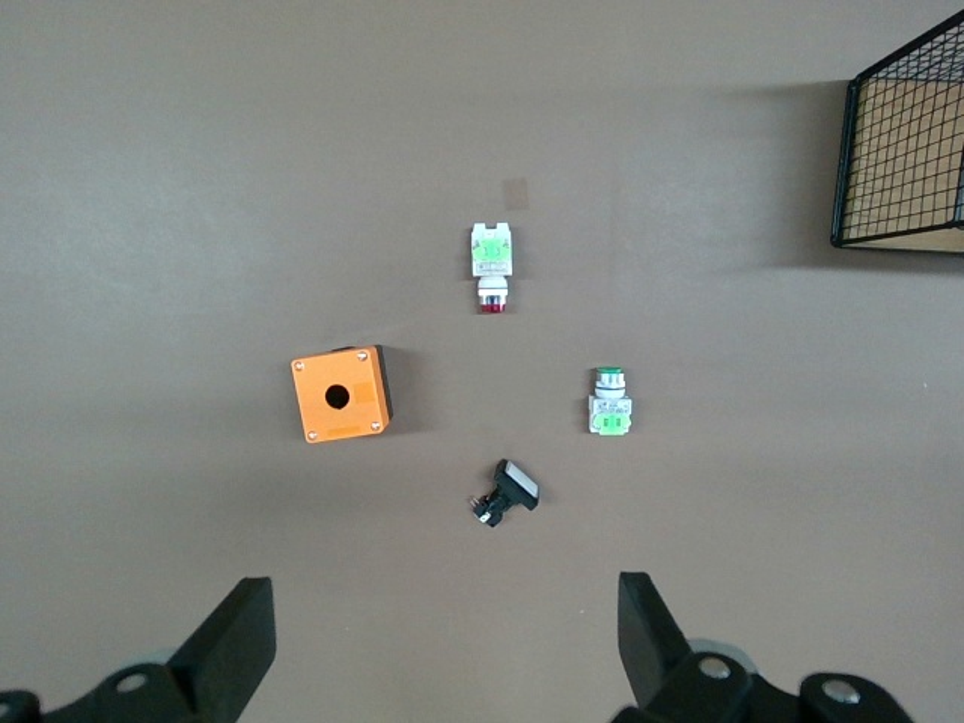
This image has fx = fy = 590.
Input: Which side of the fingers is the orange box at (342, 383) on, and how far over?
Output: left 119 mm
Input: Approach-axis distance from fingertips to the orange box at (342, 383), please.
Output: 361 mm
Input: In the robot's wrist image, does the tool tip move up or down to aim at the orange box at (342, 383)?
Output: up
